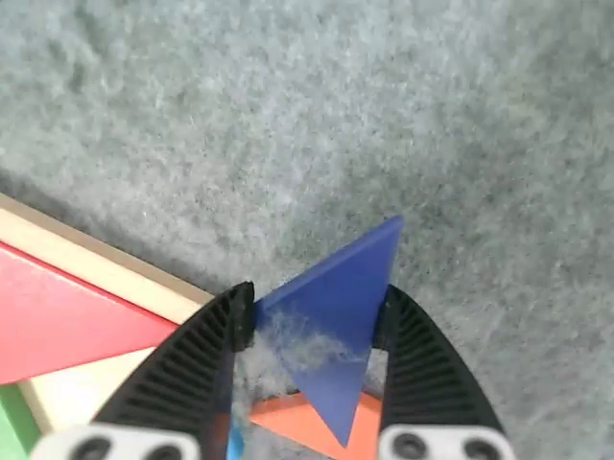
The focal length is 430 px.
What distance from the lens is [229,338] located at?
106 mm

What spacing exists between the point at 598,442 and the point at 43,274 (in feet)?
0.670

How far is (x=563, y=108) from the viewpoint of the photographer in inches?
5.04

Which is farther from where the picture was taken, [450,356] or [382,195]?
[382,195]

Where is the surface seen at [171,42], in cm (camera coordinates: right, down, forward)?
(-4.0, -5.2, 12.0)

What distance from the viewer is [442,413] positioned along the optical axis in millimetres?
82

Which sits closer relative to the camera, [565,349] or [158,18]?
[158,18]

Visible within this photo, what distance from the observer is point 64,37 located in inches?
4.67

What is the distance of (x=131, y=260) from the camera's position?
13.5 cm

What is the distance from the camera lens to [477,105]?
0.417 ft

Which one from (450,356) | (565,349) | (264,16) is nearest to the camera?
(450,356)

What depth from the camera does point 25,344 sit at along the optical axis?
5.36 inches

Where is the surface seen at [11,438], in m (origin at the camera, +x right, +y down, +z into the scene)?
(-0.104, 0.071, 0.146)

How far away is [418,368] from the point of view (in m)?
0.095

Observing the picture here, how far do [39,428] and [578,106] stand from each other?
208 millimetres

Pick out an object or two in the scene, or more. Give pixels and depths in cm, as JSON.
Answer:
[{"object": "blue triangle", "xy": [336, 327], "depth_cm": 12.4}]

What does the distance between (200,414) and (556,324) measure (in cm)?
12.5

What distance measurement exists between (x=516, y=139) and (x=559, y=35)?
0.030m
